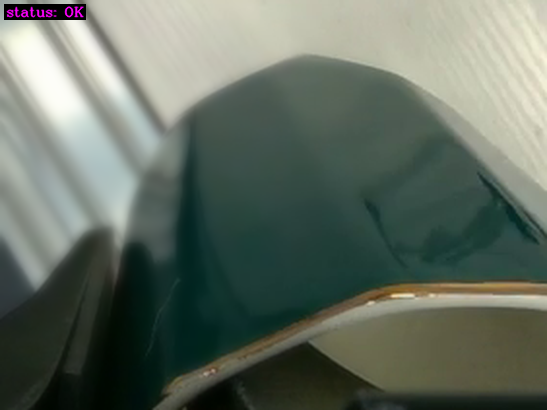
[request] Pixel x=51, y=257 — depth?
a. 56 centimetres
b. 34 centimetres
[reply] b
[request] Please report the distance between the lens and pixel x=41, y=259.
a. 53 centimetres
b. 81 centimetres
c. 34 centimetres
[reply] c
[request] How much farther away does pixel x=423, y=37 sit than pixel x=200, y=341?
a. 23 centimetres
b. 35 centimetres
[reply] a
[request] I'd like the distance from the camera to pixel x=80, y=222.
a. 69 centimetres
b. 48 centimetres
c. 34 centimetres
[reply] c
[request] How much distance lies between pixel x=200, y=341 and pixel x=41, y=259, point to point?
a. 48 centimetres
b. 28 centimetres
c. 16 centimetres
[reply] b
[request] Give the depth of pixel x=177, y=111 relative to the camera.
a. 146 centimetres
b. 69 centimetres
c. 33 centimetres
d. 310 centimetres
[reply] c
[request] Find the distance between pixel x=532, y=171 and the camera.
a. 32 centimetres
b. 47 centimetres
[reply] a
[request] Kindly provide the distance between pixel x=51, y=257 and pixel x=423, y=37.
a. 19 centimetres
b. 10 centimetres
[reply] a
